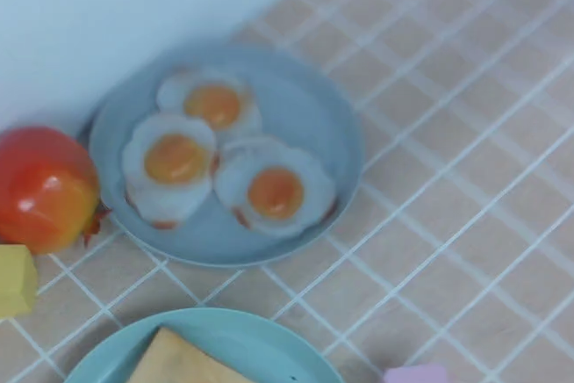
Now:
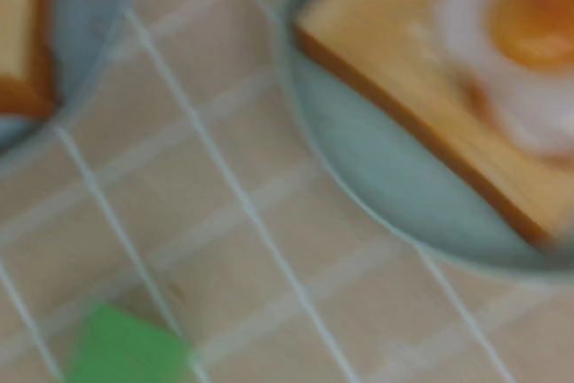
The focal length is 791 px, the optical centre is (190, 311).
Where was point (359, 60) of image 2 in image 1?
out of view
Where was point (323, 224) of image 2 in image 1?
out of view
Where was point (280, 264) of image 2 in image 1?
out of view
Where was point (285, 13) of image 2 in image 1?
out of view
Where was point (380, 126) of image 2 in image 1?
out of view
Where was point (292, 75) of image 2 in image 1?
out of view
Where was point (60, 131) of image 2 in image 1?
out of view
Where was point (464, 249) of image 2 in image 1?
out of view
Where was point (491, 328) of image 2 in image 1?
out of view
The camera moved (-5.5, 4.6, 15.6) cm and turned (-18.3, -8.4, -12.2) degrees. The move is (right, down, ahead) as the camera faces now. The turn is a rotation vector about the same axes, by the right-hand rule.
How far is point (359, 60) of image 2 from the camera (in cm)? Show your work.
Same point in image 1: out of view, so can't triangulate
Depth by eye ≈ 28.4 cm
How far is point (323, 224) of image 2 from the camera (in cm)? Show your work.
Same point in image 1: out of view, so can't triangulate
Depth by eye ≈ 29.7 cm
